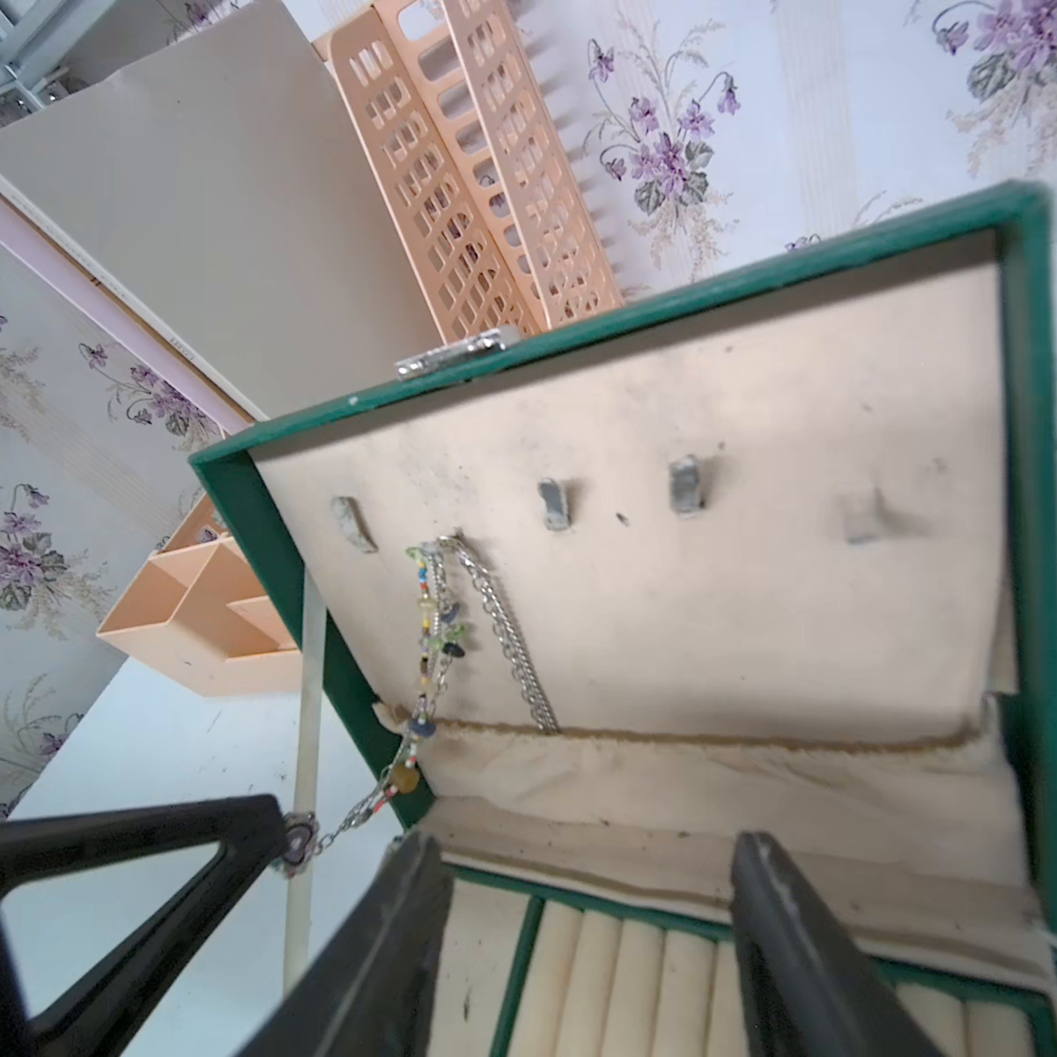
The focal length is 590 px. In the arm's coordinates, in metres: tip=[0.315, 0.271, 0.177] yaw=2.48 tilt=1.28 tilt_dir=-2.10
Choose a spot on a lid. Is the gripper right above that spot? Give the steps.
Lid: pixel (732, 595)
Spot straight below the gripper: (782, 1027)
Error right in the image ≈ 0.028 m (as if seen from straight overhead; perspective puts the point's pixel left of the landing spot)
Error up in the image ≈ 0.071 m
Image right, in the arm's axes = (cos(yaw), sin(yaw)) = (cos(2.48), sin(2.48)) = (-0.789, 0.614)
Image up, in the arm's axes = (-sin(yaw), cos(yaw)) = (-0.614, -0.789)
Move = error right · image right + error up · image up = 0.028 · (-0.789, 0.614) + 0.071 · (-0.614, -0.789) = (-0.066, -0.039) m
Goal = tip + move = (0.315, 0.271) + (-0.066, -0.039) = (0.249, 0.232) m
Distance to move = √((-0.066)² + (-0.039)²) = 0.077 m
Lined up (within 0.02 m)? 0.077 ≥ 0.02, so no
